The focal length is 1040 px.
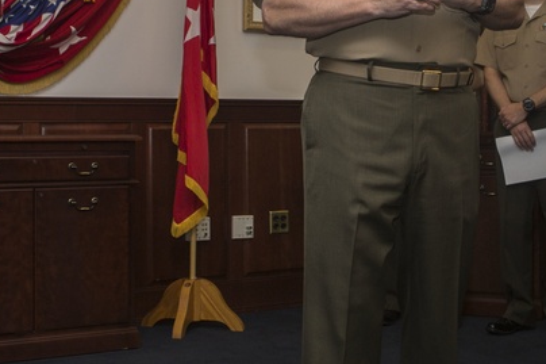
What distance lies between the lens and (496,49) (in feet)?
15.7

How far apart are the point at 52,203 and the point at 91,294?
16.0 inches

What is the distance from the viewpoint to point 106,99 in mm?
4780

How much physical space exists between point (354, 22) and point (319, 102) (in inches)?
8.5

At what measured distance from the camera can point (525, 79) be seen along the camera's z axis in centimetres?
471

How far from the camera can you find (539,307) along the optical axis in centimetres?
500

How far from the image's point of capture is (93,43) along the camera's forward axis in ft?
15.7

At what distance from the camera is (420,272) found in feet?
7.68

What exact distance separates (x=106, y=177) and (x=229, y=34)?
132 cm

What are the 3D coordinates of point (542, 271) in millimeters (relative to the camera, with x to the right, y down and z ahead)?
(1245, 414, 4961)

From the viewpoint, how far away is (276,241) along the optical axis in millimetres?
5282

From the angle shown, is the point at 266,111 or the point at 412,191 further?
the point at 266,111

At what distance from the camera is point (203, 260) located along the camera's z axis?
5058mm

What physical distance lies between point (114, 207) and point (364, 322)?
2148 mm

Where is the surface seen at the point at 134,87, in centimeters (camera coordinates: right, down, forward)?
(-66, -45, 492)

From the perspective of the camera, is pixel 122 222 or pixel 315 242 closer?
pixel 315 242

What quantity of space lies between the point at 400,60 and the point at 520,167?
101 inches

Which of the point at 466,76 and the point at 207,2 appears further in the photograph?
the point at 207,2

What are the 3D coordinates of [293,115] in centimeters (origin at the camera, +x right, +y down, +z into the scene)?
(10, -34, 538)

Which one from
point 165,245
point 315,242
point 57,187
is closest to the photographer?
point 315,242

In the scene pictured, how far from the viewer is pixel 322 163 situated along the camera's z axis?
2.27m

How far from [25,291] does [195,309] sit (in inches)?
36.8

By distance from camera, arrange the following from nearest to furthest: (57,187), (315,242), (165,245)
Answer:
(315,242), (57,187), (165,245)
